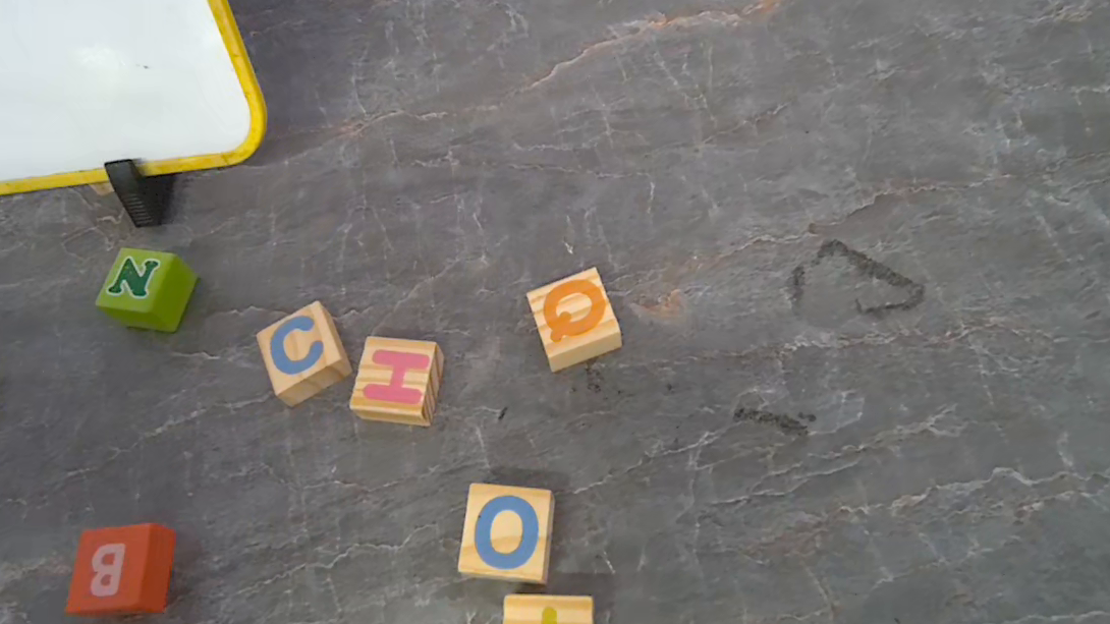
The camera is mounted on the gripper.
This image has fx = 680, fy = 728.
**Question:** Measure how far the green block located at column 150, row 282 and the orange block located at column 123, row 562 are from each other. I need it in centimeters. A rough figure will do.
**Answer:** 11

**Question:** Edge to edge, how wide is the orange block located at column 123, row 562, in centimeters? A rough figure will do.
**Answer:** 3

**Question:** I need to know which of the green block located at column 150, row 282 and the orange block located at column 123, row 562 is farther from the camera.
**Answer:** green block

